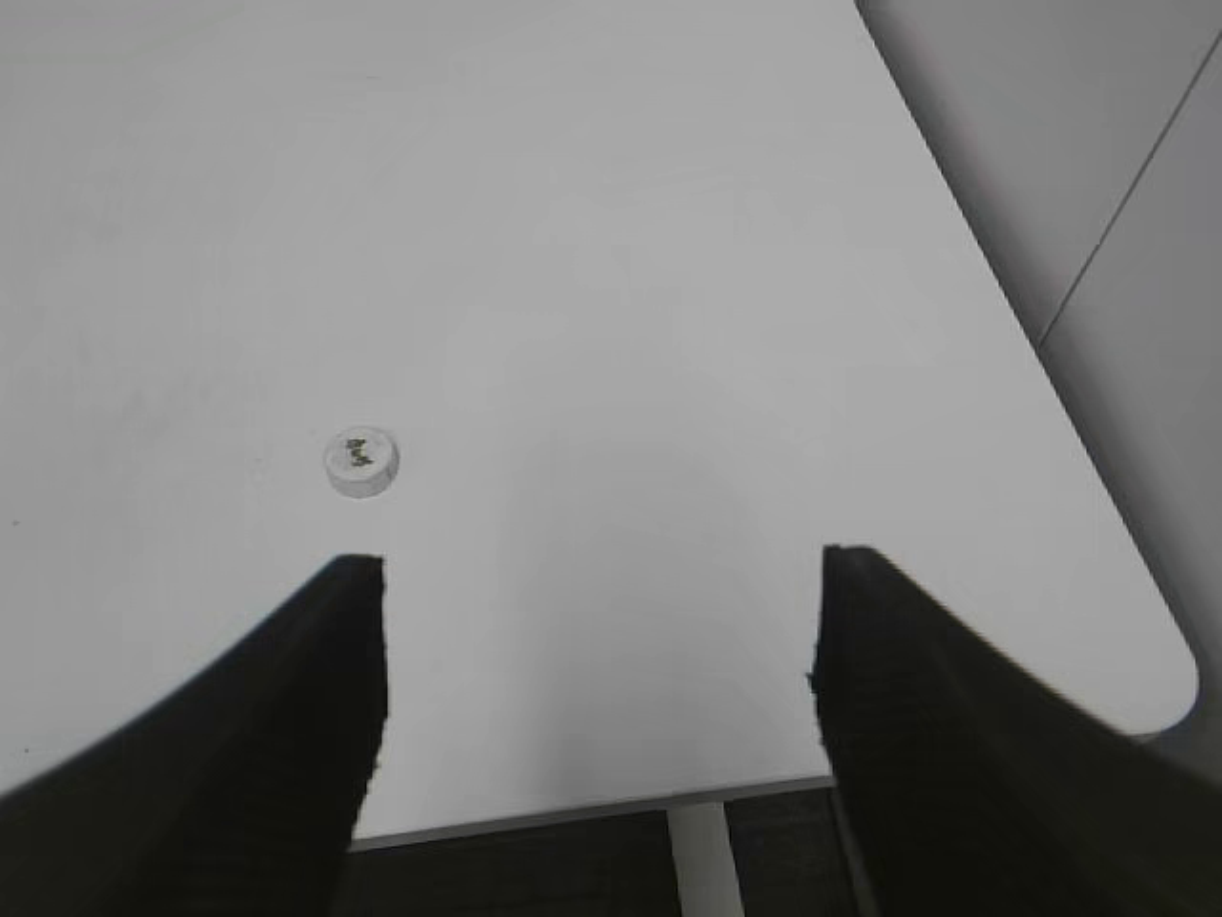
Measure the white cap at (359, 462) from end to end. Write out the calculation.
Real size ~ 3.0 cm
Edges: (325, 462), (398, 462)
Size in pixels = 398 - 325 = 73 px
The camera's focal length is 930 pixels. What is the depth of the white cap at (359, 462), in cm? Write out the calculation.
Distance from the camera = focal length * real size / size in pixels = 930 * 3.0 / 73 = 38.2 cm
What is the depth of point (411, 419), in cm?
42.5
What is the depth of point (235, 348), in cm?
44.4
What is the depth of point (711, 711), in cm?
35.3
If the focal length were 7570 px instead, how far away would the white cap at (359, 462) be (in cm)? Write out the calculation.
Distance from the camera = focal length * real size / size in pixels = 7570 * 3.0 / 73 = 311.1 cm
